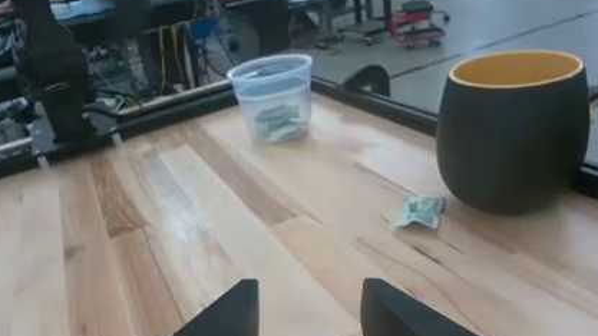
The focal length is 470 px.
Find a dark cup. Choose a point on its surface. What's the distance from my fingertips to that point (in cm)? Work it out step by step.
Where the fingertips would meet: pixel (312, 295), depth: about 10.9 cm
Dark cup: pixel (515, 106), depth: about 30.6 cm
Forward = object depth - fingertip depth = 30.6 - 10.9 = 19.7 cm
Right of the fingertips: about 15.4 cm
Down from the fingertips: about -9.1 cm
Straight-line distance = sqrt(forward^2 + right^2 + down^2) = sqrt(19.7^2 + 15.4^2 + (-9.1)^2) = 26.6 cm
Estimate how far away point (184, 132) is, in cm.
68.6
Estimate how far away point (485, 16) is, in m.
4.060
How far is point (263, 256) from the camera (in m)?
0.380
